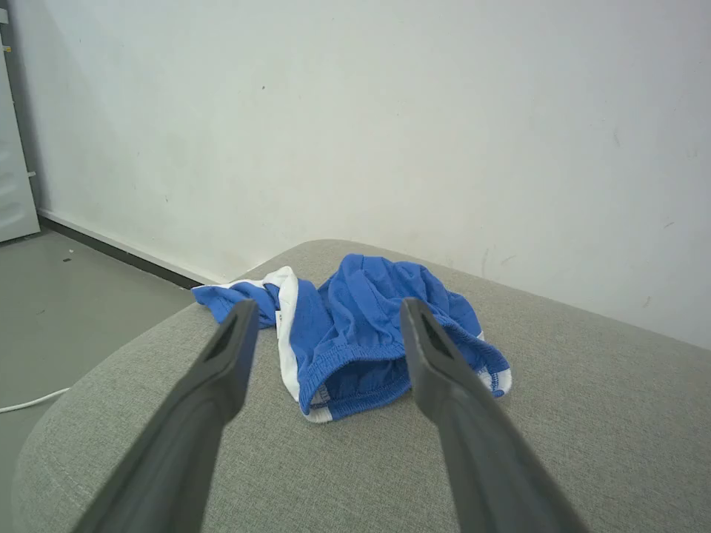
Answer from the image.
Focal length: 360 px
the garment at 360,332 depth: 11.3 in
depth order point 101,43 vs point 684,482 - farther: point 101,43
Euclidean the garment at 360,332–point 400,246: 19.2 in
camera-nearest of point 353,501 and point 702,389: point 353,501
